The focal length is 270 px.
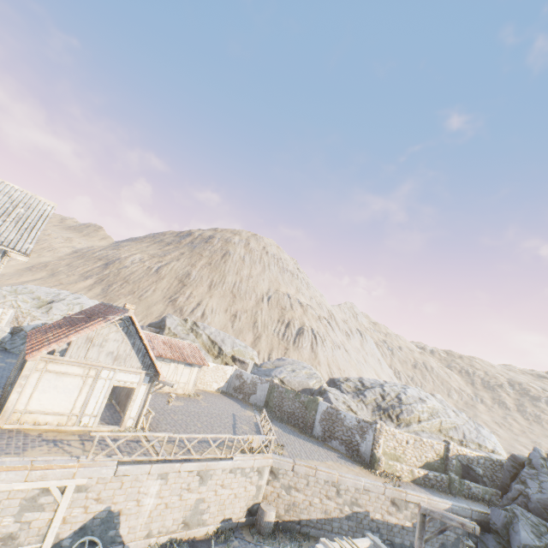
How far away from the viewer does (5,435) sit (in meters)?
11.0

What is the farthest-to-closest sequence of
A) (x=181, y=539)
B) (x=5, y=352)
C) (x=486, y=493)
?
(x=5, y=352) → (x=486, y=493) → (x=181, y=539)

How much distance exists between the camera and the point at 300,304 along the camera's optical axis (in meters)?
78.4

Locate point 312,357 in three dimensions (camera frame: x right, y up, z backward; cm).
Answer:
(823, -1764, -5791)

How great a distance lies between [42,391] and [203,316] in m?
46.6

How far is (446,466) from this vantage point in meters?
21.1

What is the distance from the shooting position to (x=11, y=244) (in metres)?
11.3

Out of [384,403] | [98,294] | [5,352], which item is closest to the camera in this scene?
[5,352]

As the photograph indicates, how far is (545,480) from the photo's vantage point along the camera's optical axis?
57.3ft

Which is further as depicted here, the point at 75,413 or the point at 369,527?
the point at 369,527

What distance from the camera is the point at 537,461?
1888cm

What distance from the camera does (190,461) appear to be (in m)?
13.3

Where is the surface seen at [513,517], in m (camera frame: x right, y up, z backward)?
(14.34, -14.60, -16.42)

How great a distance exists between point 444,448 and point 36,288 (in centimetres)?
4353

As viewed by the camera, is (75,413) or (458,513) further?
(458,513)

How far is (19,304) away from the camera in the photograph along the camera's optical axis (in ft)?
87.6

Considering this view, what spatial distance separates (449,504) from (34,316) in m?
37.0

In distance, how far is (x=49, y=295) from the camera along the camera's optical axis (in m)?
31.3

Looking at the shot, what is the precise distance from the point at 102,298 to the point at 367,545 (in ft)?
205

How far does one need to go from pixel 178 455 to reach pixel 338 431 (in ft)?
48.7

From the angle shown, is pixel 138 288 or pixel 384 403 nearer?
pixel 384 403

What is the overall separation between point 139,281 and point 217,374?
145 ft

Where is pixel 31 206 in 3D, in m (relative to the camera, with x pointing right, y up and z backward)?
(-11.59, 3.21, -13.08)
